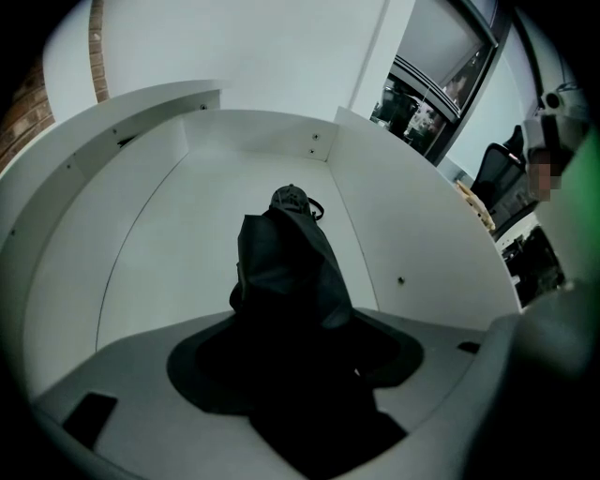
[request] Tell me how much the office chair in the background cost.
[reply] Can't tell from the photo.
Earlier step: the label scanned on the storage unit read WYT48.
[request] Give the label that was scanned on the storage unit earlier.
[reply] The scanned label read WYT48.
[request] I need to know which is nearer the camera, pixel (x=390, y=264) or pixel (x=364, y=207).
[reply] Pixel (x=390, y=264).
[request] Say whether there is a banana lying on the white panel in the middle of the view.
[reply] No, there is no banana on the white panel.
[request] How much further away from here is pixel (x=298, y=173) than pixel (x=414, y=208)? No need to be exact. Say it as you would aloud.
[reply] One hundred thirty-three millimetres.
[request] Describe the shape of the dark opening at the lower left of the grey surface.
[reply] Roughly four-sided.
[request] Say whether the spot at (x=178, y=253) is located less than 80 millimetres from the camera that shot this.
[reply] Nope.
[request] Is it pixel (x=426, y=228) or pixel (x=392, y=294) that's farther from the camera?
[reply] Pixel (x=392, y=294).
